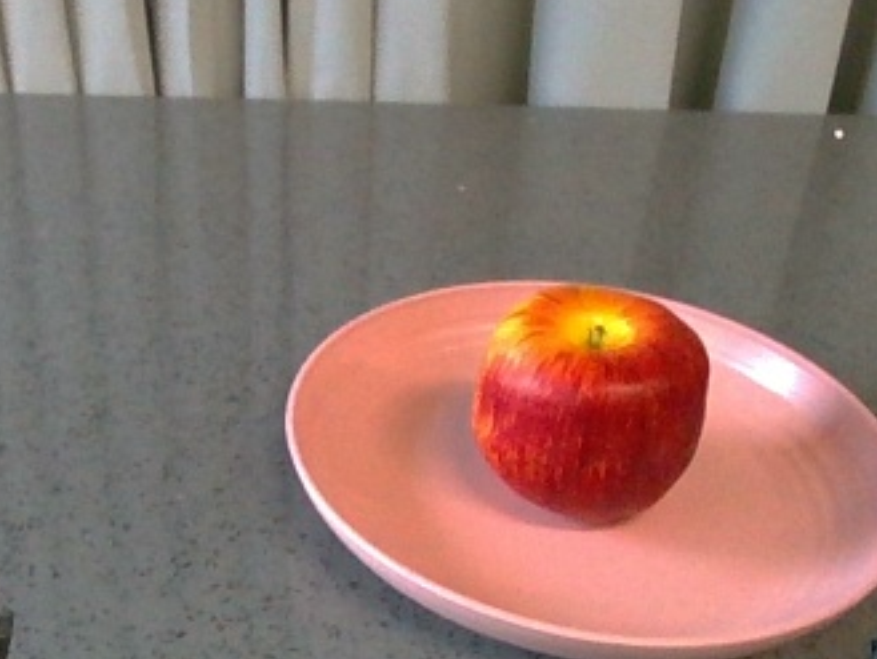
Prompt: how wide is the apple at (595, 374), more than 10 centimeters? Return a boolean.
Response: false

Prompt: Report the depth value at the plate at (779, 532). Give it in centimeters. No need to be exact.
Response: 33 centimeters

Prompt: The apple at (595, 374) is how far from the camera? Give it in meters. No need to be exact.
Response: 0.30 meters

